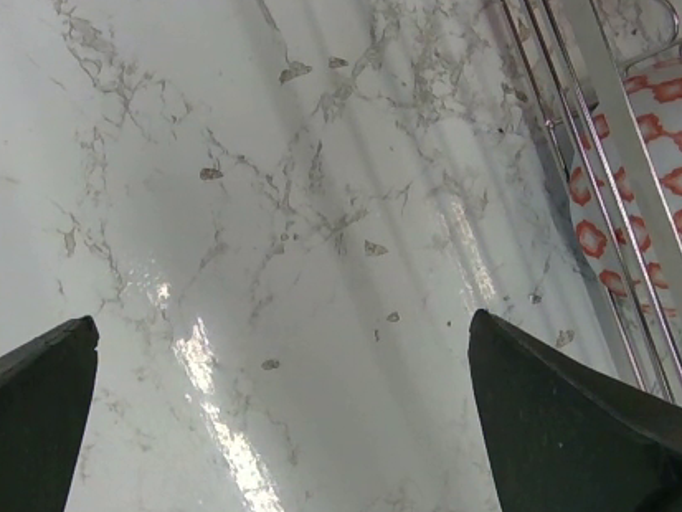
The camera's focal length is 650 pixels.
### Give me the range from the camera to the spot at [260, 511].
12.2 inches

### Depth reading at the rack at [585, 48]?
8.5 inches

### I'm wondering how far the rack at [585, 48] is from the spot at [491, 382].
5.2 inches

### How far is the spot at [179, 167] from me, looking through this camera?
11.7 inches

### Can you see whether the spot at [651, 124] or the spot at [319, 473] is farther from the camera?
the spot at [319, 473]

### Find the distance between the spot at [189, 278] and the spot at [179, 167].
2.0 inches

